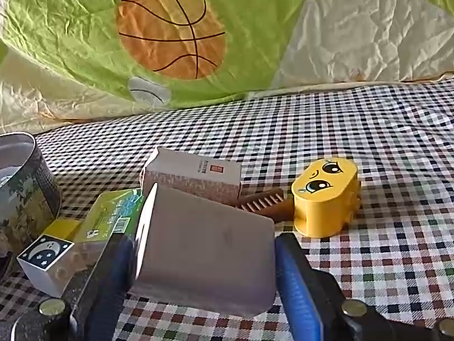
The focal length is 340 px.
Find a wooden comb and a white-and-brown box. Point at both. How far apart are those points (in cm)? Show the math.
Wooden comb: pixel (275, 204), depth ≈ 24.4 cm
White-and-brown box: pixel (213, 179), depth ≈ 26.0 cm
Gap across the image ≈ 4.8 cm
Depth gap = 26.0 - 24.4 = 1.6 cm
Straight-line distance = sqrt(gap across the image^2 + depth gap^2) = sqrt(4.8^2 + 1.6^2) = 5.1 cm
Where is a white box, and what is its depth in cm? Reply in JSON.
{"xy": [204, 255], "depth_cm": 10.6}
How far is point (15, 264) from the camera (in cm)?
24.4
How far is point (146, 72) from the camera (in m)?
0.508
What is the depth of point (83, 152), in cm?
46.7
